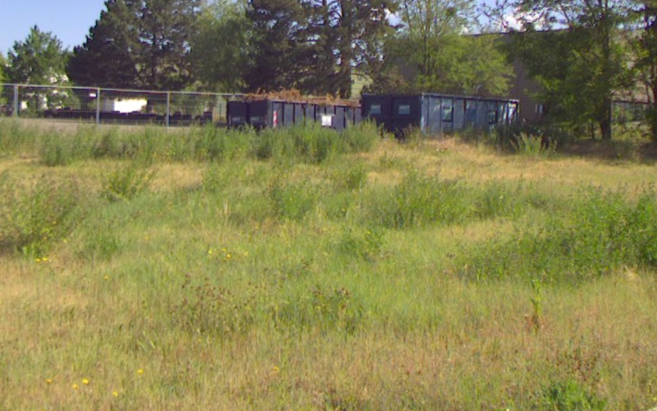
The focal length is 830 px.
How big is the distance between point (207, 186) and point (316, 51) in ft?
172

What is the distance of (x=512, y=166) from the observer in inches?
863

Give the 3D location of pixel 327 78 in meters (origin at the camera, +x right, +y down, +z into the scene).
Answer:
(-0.16, -9.28, 62.78)

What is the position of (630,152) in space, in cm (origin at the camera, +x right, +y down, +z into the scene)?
(879, -155, 2573)

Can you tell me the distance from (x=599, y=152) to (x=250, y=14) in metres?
46.6

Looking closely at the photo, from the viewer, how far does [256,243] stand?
8.04 m

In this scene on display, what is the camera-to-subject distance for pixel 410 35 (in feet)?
203

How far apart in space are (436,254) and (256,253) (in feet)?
5.44

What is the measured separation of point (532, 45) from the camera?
33.0 meters

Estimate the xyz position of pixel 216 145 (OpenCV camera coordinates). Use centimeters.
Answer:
(-250, -127, 1825)

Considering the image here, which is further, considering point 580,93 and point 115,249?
point 580,93

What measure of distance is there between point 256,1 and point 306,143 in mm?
45819

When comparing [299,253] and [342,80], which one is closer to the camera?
[299,253]

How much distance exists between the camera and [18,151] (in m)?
17.0

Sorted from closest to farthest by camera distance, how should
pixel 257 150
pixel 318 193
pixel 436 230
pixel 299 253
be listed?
pixel 299 253 < pixel 436 230 < pixel 318 193 < pixel 257 150

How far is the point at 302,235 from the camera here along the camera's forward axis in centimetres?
865

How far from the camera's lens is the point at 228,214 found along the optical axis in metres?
9.88

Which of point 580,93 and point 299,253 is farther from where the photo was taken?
point 580,93

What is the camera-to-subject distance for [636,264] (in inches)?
304

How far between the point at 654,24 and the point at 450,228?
75.4ft

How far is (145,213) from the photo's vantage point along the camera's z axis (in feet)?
32.6

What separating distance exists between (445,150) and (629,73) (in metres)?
7.56

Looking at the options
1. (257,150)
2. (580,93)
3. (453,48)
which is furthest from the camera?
(453,48)
